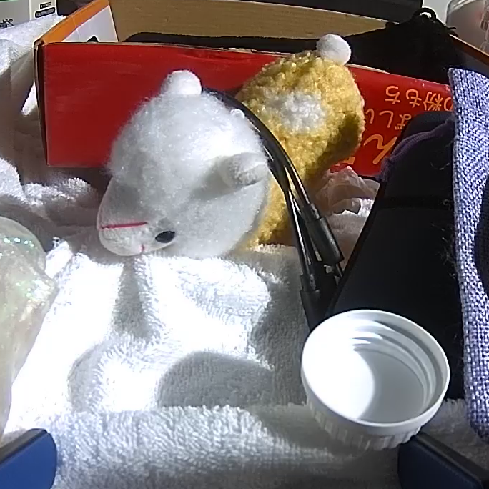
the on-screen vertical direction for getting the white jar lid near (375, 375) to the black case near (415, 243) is up
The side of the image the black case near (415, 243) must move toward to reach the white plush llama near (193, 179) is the left.
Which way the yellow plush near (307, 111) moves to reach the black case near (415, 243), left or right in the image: right.
